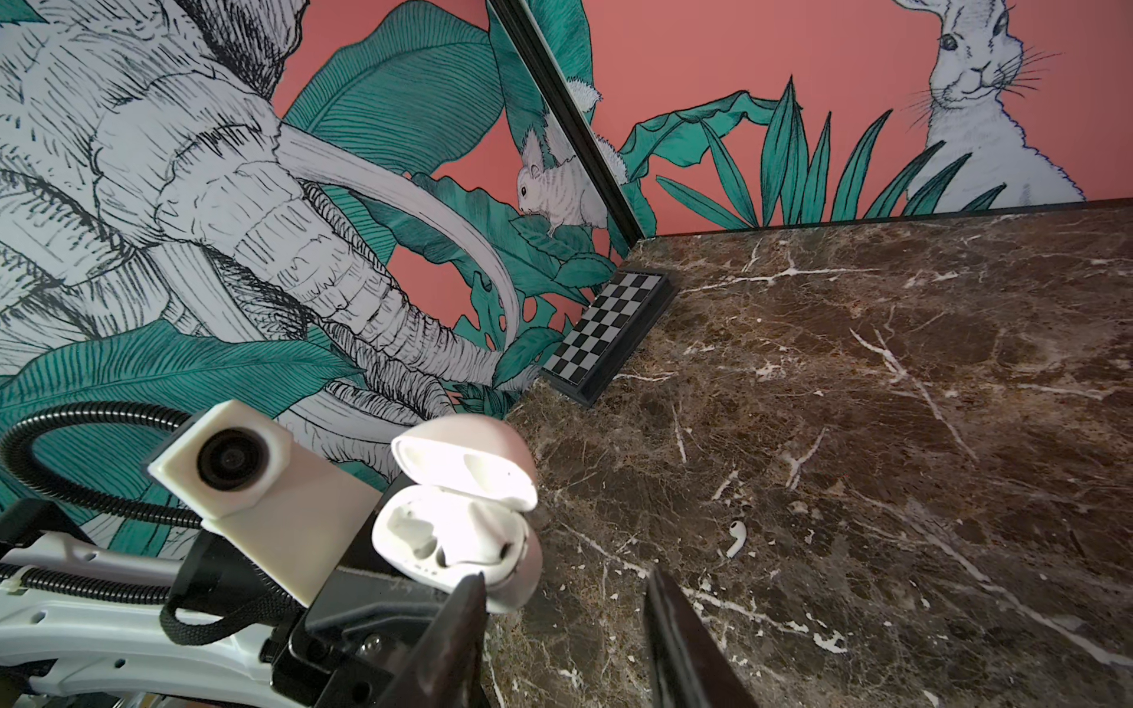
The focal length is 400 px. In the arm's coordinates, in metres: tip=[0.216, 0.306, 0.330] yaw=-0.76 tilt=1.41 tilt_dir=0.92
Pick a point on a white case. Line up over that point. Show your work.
White case: pixel (453, 538)
Spot straight below the gripper: below the image
Offset right in the image ≈ -0.025 m
Offset up in the image ≈ 0.015 m
Image right, in the arm's axes = (cos(yaw), sin(yaw)) = (cos(-0.76), sin(-0.76)) = (0.725, -0.689)
Image up, in the arm's axes = (-sin(yaw), cos(yaw)) = (0.689, 0.725)
Move = offset right · image right + offset up · image up = -0.025 · (0.725, -0.689) + 0.015 · (0.689, 0.725) = (-0.008, 0.028) m
New position = tip + move = (0.216, 0.306) + (-0.008, 0.028) = (0.208, 0.334) m
Distance to move = √((-0.008)² + 0.028²) = 0.029 m
Lined up already (within 0.02 m)? 0.029 ≥ 0.02, so no
